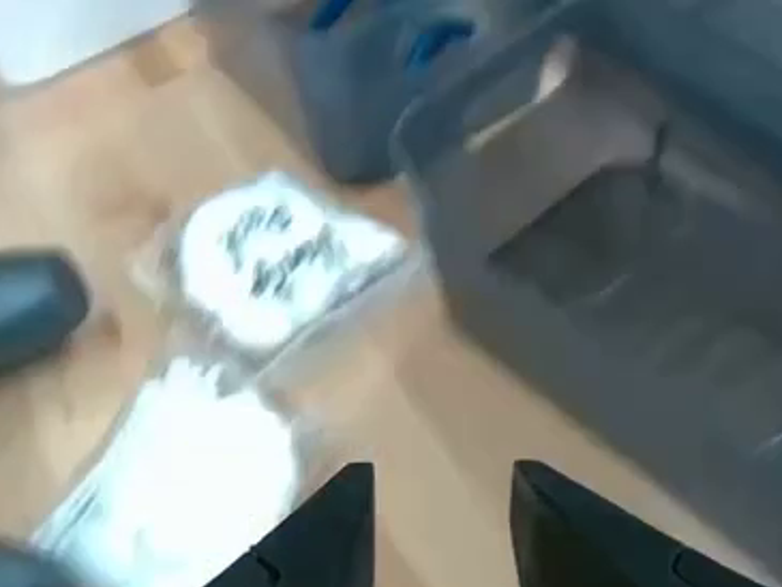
gripper aperture needed for the round white packet near 268,251? Roughly is fine. 7 cm
How far back from the lens is the longer white packet near 189,478? Roughly is fine. 23 cm
Range to the round white packet near 268,251? Roughly is fine. 28 cm
